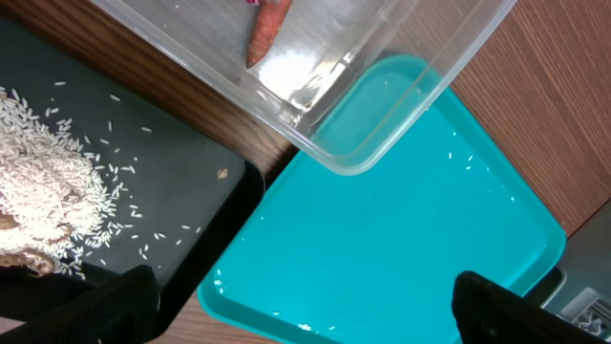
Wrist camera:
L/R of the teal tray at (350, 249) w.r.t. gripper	Right.
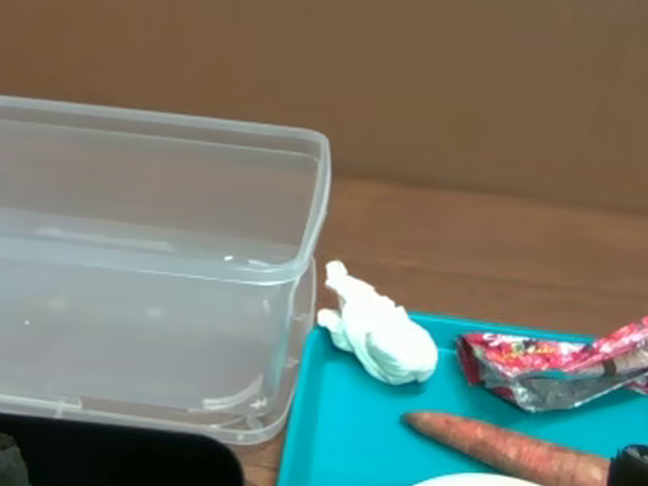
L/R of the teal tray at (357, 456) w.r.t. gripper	Right.
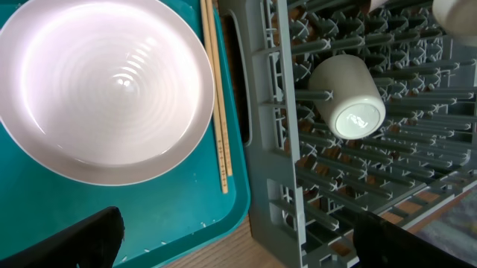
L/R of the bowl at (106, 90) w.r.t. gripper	Left.
